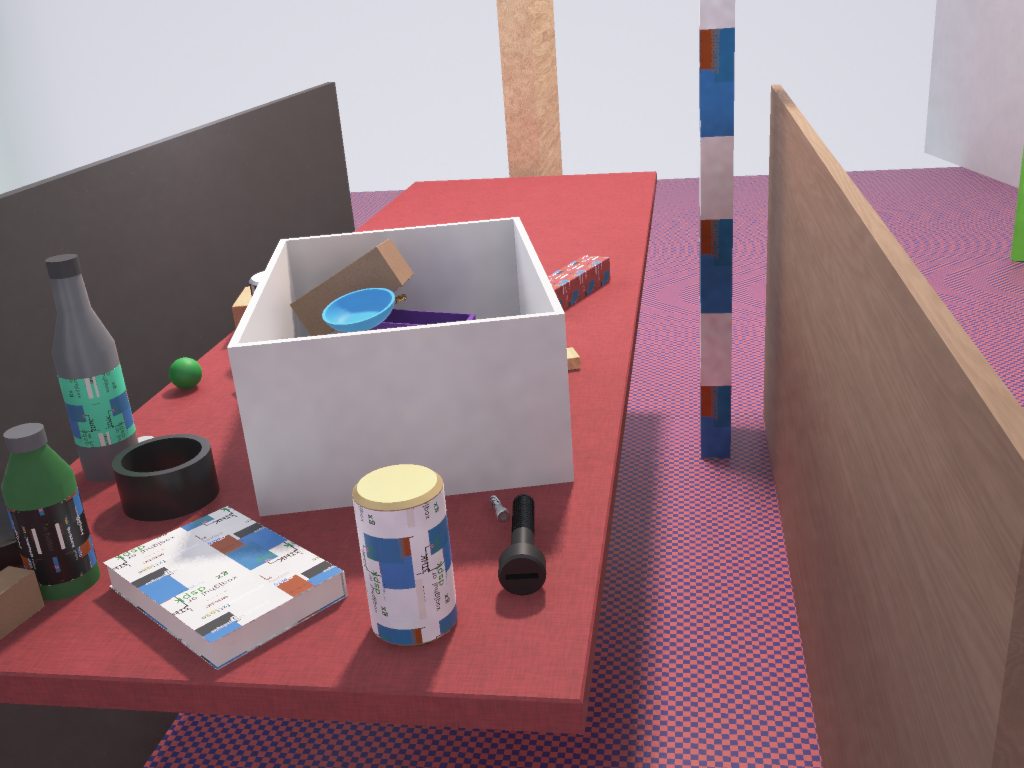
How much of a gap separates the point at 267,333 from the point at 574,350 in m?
0.39

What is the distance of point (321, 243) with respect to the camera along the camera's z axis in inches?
49.25

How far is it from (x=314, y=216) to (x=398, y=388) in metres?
1.46

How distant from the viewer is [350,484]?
944 mm

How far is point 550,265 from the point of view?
167.7 cm

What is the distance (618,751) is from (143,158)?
116.4 cm

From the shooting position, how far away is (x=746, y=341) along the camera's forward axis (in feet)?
10.04

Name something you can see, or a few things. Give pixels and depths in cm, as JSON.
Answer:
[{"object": "bottle", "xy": [88, 374], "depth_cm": 99.7}, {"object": "box", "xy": [352, 279], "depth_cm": 113.2}]

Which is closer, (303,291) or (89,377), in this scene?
(89,377)

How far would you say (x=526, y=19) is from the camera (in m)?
2.31

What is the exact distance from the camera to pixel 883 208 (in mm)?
4472

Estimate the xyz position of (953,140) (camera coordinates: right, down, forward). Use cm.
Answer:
(230.1, -126.9, 522.9)

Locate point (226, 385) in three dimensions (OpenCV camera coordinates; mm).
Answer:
(-362, 2, 1271)

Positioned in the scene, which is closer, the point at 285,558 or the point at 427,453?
the point at 285,558

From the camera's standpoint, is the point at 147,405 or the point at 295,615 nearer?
the point at 295,615

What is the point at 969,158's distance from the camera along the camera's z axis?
5.08 metres

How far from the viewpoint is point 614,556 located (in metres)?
2.00

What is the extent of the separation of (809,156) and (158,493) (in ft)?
3.61
